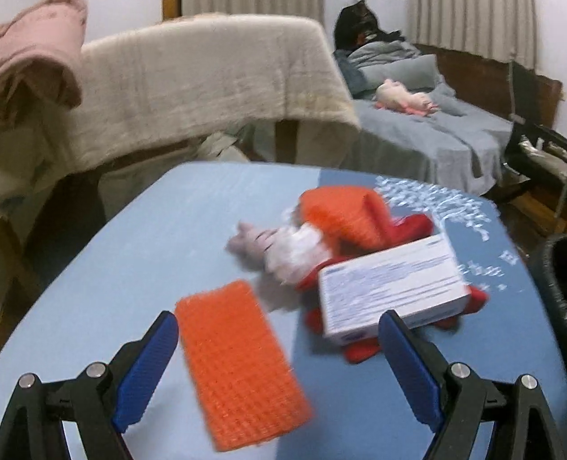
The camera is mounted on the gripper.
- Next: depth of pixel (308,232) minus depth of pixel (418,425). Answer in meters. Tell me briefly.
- Around 0.076 metres, I think.
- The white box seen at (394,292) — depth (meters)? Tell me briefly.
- Roughly 0.173 metres from the viewpoint.
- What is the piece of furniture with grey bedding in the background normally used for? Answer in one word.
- Sleeping
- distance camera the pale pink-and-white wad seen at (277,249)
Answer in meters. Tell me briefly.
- That's 0.206 metres.
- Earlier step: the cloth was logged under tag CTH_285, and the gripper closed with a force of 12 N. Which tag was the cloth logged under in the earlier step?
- Tag CTH_285
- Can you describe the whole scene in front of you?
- A blue table holds a folded orange cloth near the front and a pile behind it with a white block-like object, red and orange fabric and a pale wad. Black gripper parts with blue inner pads reach in from the bottom corners. In the background there is furniture draped with a cream cover and a bed with grey bedding.
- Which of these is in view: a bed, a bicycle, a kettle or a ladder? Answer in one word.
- Bed
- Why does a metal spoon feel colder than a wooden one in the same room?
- Metal conducts heat away from your hand faster than wood does.
